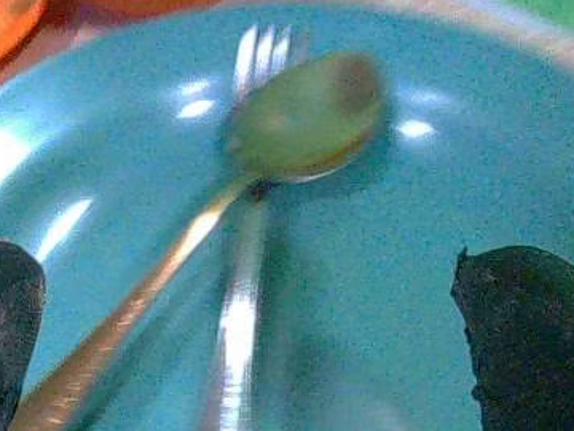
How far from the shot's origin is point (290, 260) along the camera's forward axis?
18.4 centimetres

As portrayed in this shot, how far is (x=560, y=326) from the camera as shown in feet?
0.255

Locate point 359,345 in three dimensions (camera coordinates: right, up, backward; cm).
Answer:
(1.8, -3.3, -16.7)

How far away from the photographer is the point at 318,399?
0.157m

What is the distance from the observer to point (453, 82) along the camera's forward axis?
0.206 meters

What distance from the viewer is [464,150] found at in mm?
197

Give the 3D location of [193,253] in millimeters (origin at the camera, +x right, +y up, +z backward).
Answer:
(-27, -11, -181)

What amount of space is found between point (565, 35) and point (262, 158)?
0.451 ft

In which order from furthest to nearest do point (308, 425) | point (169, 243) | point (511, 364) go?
point (169, 243), point (308, 425), point (511, 364)

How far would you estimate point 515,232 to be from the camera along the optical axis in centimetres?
18.3

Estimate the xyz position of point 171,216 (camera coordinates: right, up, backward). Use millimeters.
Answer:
(-35, 0, -192)

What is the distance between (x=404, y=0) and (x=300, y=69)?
92 mm

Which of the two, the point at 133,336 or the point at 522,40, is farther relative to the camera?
the point at 522,40

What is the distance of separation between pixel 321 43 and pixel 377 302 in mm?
91

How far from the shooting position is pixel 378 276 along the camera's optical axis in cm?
18.1

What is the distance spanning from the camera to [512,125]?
0.195 metres

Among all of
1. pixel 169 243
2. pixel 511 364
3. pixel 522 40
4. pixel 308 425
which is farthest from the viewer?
pixel 522 40

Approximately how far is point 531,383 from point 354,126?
0.118 metres

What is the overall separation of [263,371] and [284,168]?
57 mm

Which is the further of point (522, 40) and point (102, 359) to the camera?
point (522, 40)

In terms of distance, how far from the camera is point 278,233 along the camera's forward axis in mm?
189

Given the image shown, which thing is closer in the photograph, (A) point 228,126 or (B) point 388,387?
(B) point 388,387

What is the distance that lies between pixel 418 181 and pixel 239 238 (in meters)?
0.056
